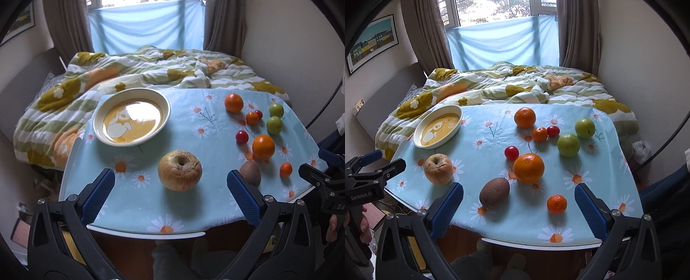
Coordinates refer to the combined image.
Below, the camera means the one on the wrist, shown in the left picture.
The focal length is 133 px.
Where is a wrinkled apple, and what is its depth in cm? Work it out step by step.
Location: (179, 170)
Opposite edges: (157, 171), (202, 171)
Span in the image = 202 − 157 = 45 px
True span ≈ 7.0 cm
Depth = focal length × true span ÷ span in the image = 133 × 7.0 ÷ 45 = 20.7 cm
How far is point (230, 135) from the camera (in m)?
0.30
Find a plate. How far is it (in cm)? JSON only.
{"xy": [98, 127], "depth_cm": 29.5}
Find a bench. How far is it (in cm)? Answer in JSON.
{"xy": [138, 206], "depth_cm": 20.6}
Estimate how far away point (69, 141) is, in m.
0.52
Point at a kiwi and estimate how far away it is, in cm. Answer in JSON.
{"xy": [251, 172], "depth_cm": 20.7}
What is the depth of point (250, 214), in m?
0.06
